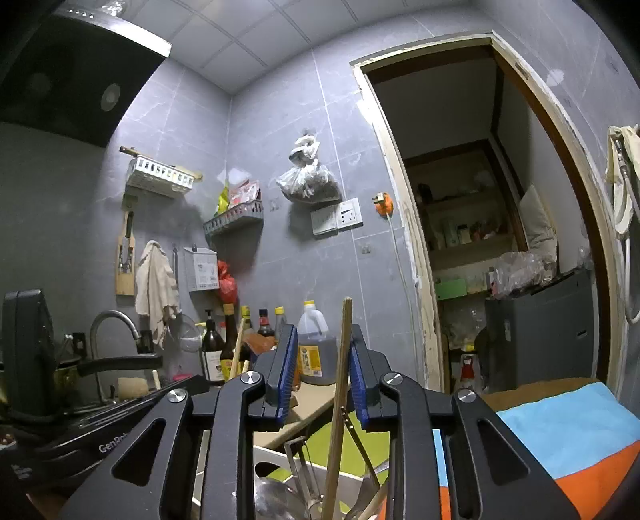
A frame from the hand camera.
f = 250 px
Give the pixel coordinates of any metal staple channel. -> not in frame
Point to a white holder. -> (280, 456)
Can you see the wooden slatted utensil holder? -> no
